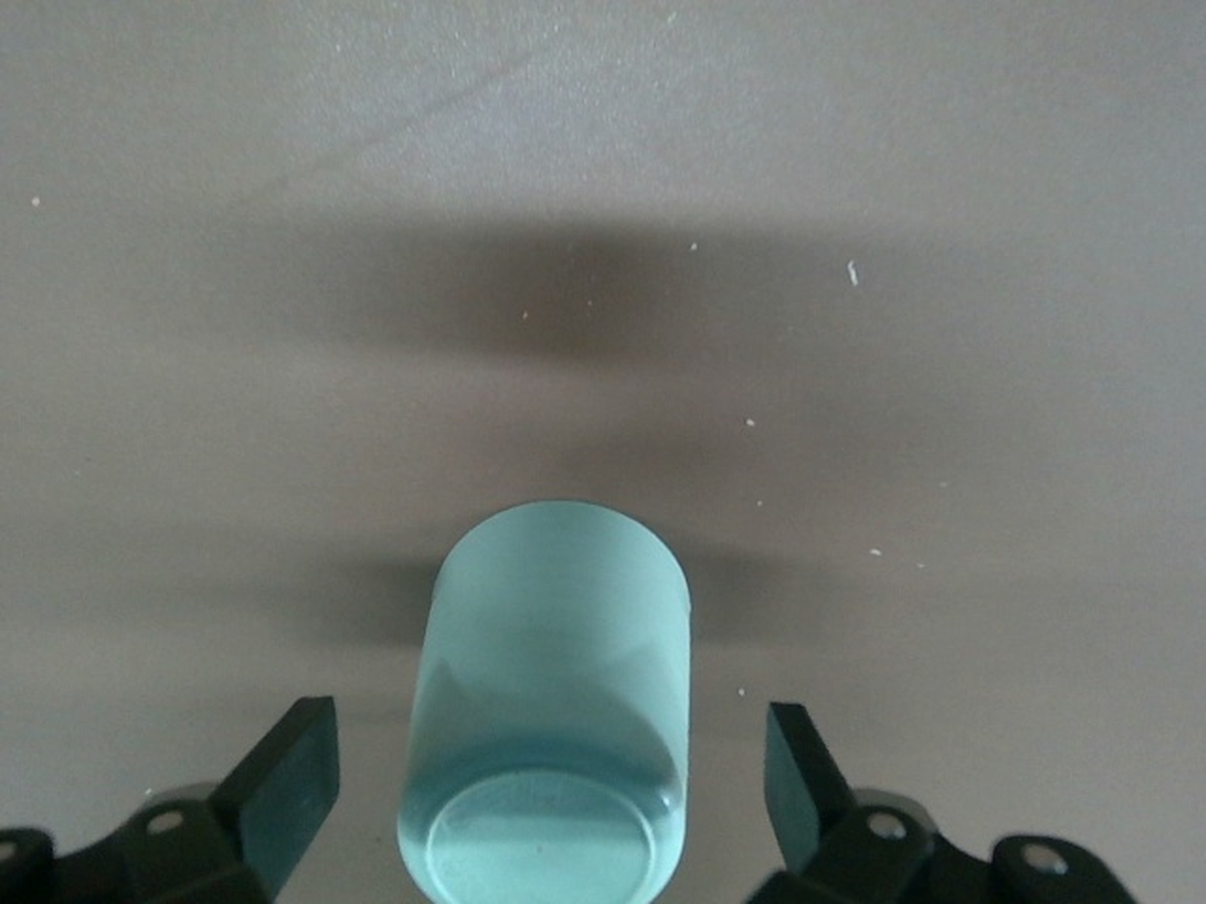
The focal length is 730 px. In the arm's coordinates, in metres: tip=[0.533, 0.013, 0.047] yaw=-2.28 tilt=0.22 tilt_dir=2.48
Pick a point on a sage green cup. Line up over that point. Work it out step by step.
Sage green cup: pixel (553, 726)
Spot straight below the gripper: (559, 720)
Gap right in the picture ≈ 0.001 m
Gap up in the picture ≈ 0.021 m
Picture right, in the arm's axes = (cos(yaw), sin(yaw)) = (cos(-2.28), sin(-2.28)) = (-0.651, -0.759)
Picture up, in the arm's axes = (-sin(yaw), cos(yaw)) = (0.759, -0.651)
Move = gap right · picture right + gap up · picture up = 0.001 · (-0.651, -0.759) + 0.021 · (0.759, -0.651) = (0.015, -0.014) m
Target = tip + move = (0.533, 0.013) + (0.015, -0.014) = (0.548, -0.001) m
Distance to move = √(0.015² + (-0.014)²) = 0.021 m
Lined up to begin with (within 0.02 m)? 0.021 ≥ 0.02, so no
